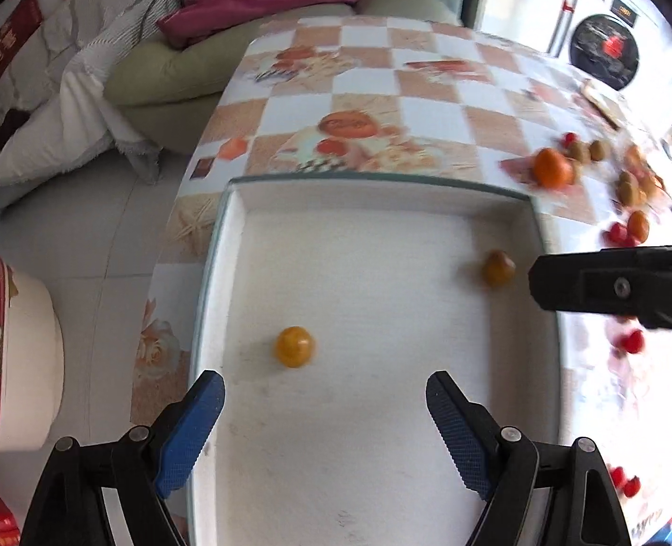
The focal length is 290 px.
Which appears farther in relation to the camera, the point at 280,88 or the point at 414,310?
the point at 280,88

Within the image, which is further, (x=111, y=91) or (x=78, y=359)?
(x=78, y=359)

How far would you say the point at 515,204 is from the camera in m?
0.17

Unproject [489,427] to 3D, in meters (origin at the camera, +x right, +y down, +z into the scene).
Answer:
(0.047, 0.045, 0.070)

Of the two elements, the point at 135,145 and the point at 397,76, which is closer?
the point at 397,76

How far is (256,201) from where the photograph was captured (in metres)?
0.19

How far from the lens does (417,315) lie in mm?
171

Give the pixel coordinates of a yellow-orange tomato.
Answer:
(294, 346)

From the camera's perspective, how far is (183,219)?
0.21 meters

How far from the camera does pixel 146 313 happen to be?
0.19m

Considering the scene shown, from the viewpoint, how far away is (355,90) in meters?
0.26

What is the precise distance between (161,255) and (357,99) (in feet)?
0.75

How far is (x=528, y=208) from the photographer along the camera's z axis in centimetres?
16.8

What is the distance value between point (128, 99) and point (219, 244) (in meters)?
0.81

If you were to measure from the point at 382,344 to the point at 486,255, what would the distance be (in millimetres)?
96

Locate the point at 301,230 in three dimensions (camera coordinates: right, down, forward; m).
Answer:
(-0.023, -0.029, 0.197)

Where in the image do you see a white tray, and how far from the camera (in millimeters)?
[369,194], 190 millimeters

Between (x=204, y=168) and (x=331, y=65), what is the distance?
0.632 feet

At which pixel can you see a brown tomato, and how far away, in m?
[498,268], 0.168 m

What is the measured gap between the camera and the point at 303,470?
0.460ft
